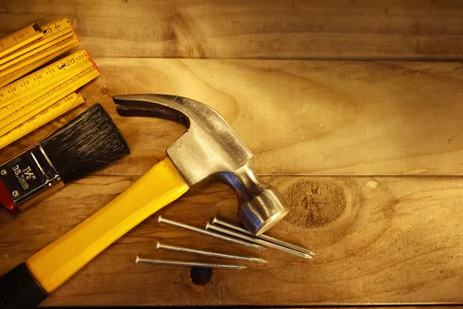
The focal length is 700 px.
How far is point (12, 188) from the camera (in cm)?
50.1
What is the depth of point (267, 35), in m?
0.560
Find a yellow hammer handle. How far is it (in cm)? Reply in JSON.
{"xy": [107, 225], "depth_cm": 49.2}
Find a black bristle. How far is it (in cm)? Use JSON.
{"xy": [85, 144], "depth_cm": 51.2}
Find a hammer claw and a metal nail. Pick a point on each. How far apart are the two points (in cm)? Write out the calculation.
Hammer claw: pixel (211, 154), depth: about 49.7 cm
Metal nail: pixel (187, 263), depth: about 51.0 cm
Difference across the image: about 8.1 cm
Depth difference = 51.0 - 49.7 = 1.3 cm
Distance = sqrt(difference across the image^2 + depth difference^2) = sqrt(8.1^2 + 1.3^2) = 8.2 cm
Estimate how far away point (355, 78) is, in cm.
55.0
